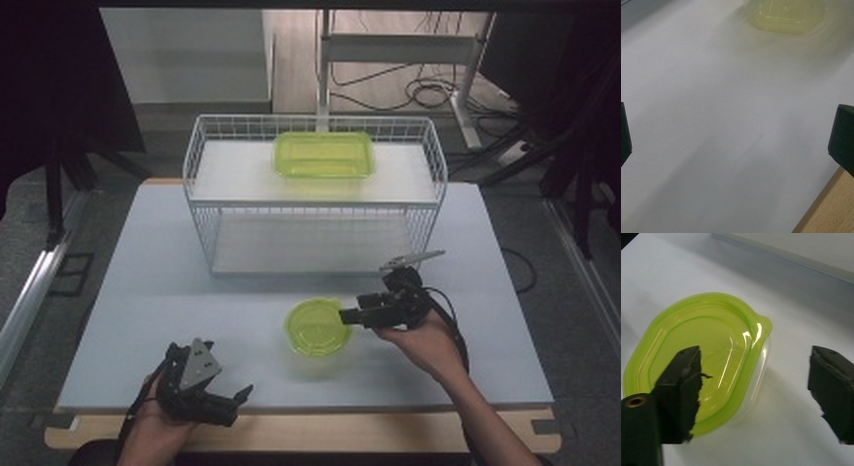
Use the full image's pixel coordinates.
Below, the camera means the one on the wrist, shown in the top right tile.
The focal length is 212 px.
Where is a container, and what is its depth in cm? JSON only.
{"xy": [785, 17], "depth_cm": 19.1}
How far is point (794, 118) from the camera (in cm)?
13.8
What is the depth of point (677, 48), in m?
0.183
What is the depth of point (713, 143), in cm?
13.5
